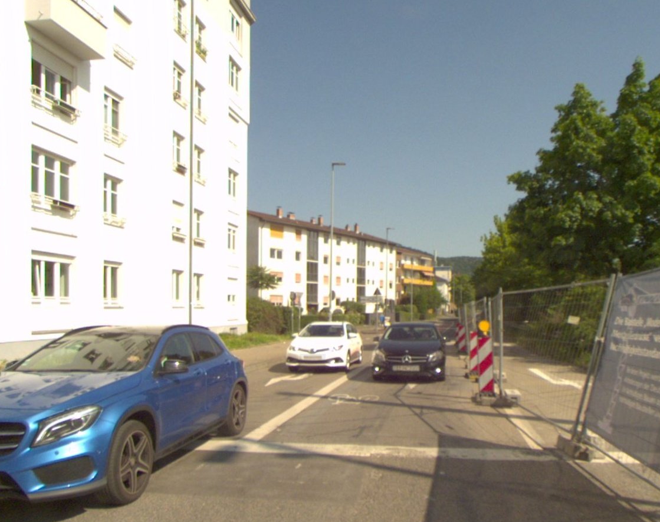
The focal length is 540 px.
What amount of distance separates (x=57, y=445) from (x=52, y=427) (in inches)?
18.6

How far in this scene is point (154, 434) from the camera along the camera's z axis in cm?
480

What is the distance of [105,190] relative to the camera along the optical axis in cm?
2009

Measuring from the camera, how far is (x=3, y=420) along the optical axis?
397 cm

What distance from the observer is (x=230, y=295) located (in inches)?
1096

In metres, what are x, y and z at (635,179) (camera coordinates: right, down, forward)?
(11.54, -3.02, 20.58)

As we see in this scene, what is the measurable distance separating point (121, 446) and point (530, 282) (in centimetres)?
3067

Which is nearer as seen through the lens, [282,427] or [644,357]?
[644,357]

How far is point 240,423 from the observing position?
23.4ft

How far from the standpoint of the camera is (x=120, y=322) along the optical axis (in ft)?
59.5

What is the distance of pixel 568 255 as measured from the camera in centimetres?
1930

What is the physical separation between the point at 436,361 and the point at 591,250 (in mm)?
10127

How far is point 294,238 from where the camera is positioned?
69.7m

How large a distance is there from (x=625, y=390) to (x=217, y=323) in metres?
22.3

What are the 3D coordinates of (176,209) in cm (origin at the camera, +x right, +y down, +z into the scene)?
(-630, -202, 2242)

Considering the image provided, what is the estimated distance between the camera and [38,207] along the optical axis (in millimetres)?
14982

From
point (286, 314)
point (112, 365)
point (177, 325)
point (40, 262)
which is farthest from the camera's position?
point (286, 314)

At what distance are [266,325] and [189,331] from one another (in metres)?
9.56

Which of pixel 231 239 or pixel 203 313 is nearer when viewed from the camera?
pixel 203 313

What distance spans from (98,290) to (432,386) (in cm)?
1090

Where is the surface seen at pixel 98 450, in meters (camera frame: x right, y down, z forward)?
(-1.76, 1.44, 3.96)

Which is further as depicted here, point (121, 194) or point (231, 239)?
point (231, 239)

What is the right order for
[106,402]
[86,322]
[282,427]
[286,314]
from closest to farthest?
[106,402] < [282,427] < [86,322] < [286,314]
